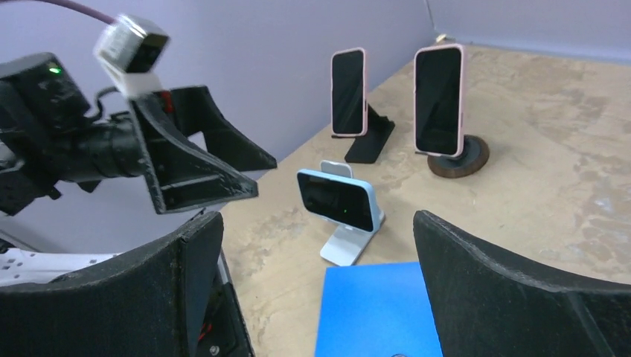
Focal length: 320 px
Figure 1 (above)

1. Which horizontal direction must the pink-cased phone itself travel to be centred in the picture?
left
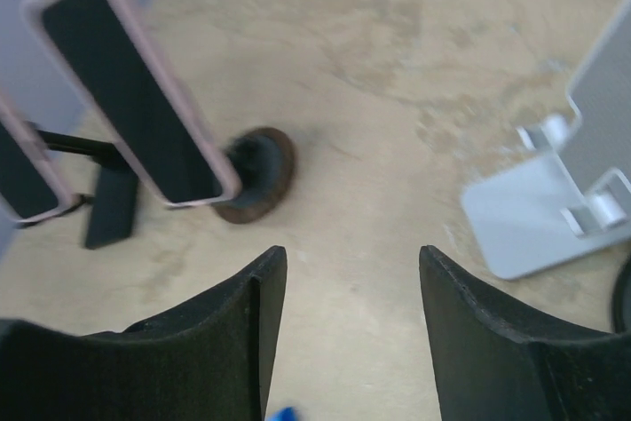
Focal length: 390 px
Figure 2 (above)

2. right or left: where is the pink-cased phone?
left
